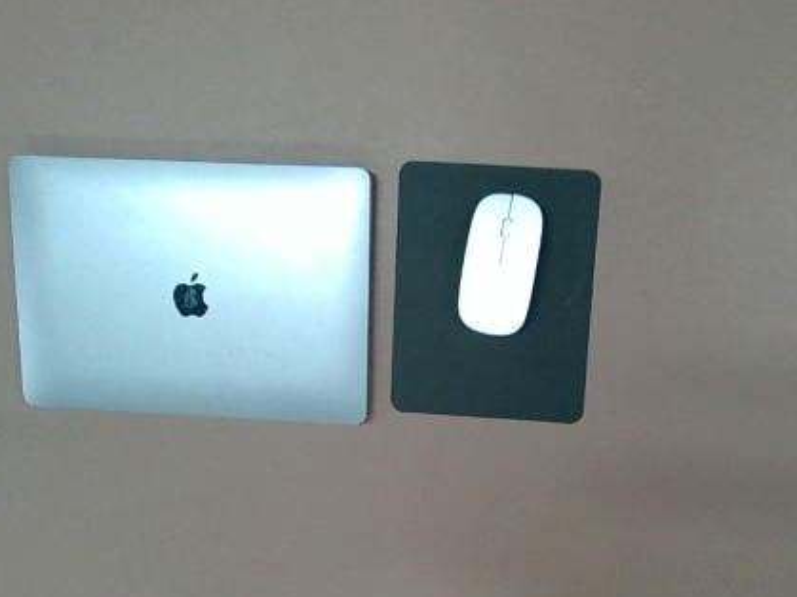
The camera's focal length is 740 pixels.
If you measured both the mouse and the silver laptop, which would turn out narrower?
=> mouse
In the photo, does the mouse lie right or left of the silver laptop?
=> right
